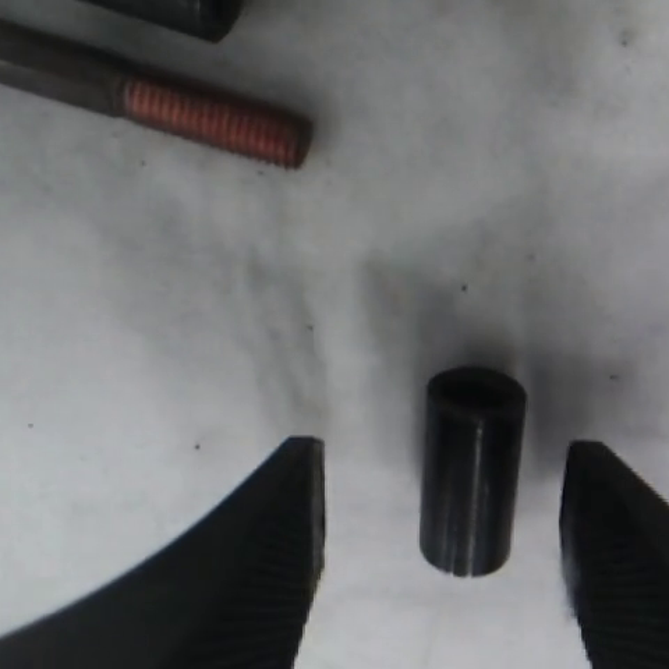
| the black sleeve grasp width | 0.7 in |
| real length of the black sleeve | 1.5 in |
| the bolt depth from viewpoint | 4.2 in |
| range the black sleeve at column 474, row 474 to the bolt at column 219, row 124 | 2.7 in |
